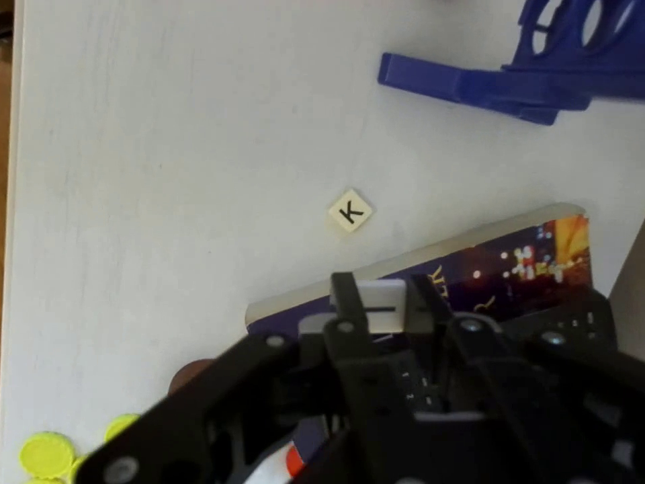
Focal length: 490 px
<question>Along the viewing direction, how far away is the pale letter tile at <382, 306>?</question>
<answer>Roughly 16.8 centimeters from the viewpoint.</answer>
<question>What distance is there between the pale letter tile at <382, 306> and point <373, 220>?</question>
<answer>approx 11.6 centimeters</answer>
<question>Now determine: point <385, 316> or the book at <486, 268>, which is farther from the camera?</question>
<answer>The book at <486, 268> is further away.</answer>
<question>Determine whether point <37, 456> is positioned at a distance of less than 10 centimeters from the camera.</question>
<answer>no</answer>
